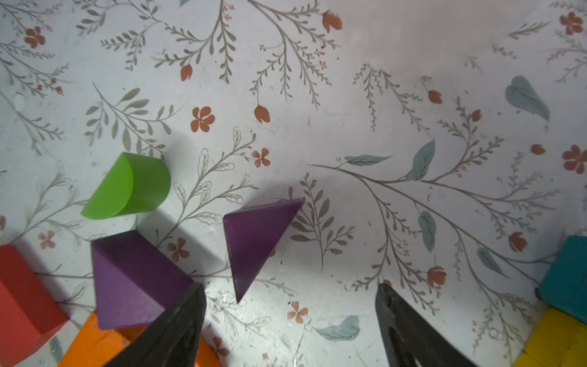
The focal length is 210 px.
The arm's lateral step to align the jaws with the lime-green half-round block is 8 centimeters left.
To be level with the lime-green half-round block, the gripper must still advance 3 centimeters.
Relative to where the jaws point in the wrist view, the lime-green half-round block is 4 centimeters up.
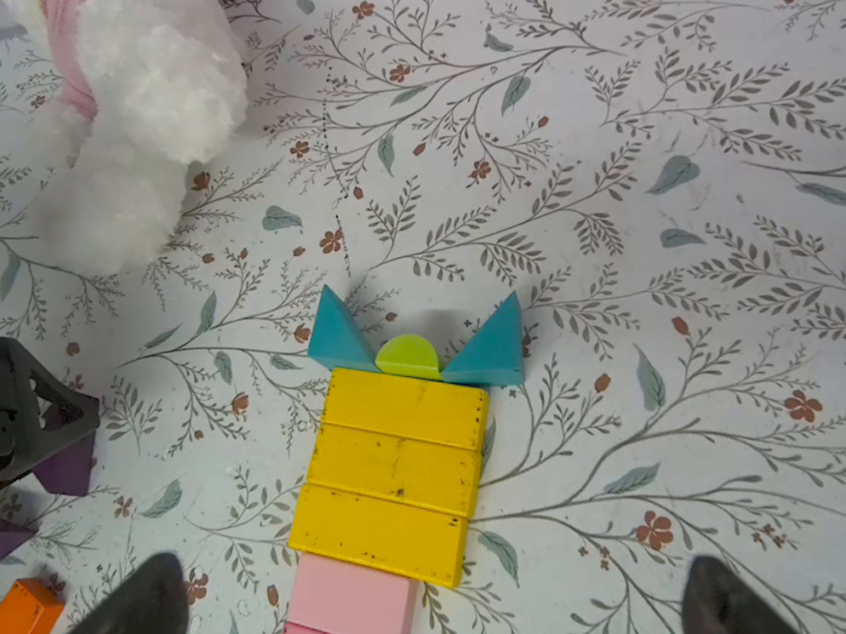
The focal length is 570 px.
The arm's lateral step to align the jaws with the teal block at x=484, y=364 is 2 centimeters right.
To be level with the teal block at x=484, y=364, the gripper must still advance 18 centimeters.
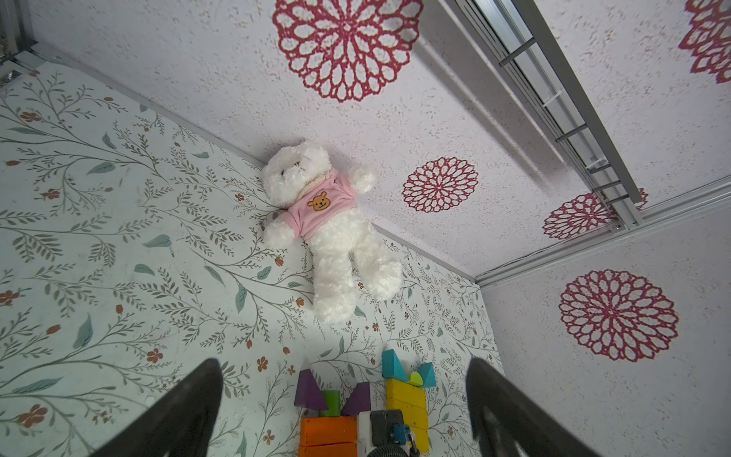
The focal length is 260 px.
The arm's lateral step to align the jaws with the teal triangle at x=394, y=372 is 8 centimeters right.
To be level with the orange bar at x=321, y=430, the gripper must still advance 13 centimeters.
